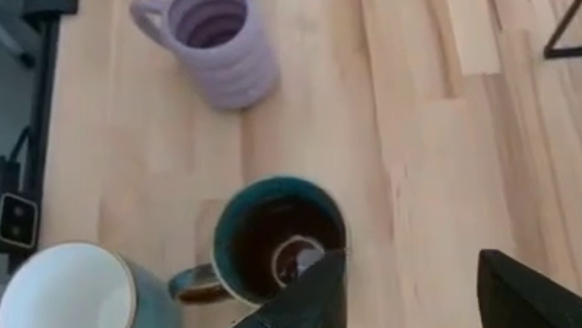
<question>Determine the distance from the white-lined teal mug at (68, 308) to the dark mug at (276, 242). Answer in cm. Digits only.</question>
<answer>16.6</answer>
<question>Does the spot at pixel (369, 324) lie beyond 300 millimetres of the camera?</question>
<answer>yes</answer>
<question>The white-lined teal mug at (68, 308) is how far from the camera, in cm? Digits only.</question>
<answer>36.9</answer>
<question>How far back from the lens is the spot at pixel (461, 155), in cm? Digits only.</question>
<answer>48.6</answer>
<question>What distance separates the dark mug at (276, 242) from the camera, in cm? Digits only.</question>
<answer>45.8</answer>
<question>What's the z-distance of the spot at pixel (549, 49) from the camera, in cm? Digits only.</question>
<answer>50.1</answer>
